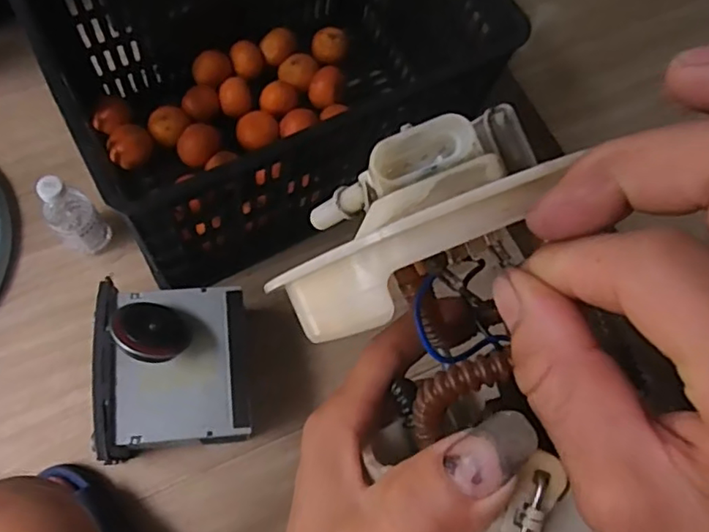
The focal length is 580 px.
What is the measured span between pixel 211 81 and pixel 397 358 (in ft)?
2.313

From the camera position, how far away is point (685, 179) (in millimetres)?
136

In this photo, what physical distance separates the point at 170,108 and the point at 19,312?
0.355 m

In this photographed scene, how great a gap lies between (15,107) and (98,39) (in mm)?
205

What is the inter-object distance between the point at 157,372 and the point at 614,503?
22.15 inches

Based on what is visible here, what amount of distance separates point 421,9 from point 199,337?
0.525 m

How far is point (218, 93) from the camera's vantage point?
825 mm

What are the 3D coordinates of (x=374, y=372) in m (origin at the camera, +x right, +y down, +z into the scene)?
(0.006, 0.044, 0.234)

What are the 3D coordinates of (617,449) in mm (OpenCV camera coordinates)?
(60, 43, 143)

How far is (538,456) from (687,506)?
1.49 inches

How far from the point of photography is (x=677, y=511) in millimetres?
133

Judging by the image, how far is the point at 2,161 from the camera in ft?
2.673

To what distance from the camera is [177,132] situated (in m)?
0.810

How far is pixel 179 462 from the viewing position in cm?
70.7

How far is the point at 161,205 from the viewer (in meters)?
0.549

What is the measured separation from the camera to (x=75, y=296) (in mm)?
746

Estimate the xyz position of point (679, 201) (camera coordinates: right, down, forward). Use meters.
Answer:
(0.070, -0.014, 0.139)

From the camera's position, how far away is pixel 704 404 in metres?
0.120
